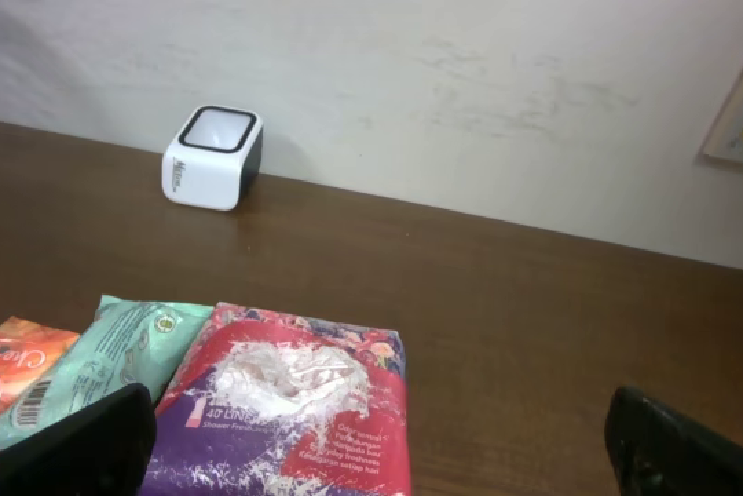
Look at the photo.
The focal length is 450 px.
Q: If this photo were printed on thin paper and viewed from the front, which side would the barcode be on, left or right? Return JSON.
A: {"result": "left"}
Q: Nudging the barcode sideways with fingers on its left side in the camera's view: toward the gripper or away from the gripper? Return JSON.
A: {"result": "toward the gripper"}
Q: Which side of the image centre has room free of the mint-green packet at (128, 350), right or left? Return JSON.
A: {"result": "right"}
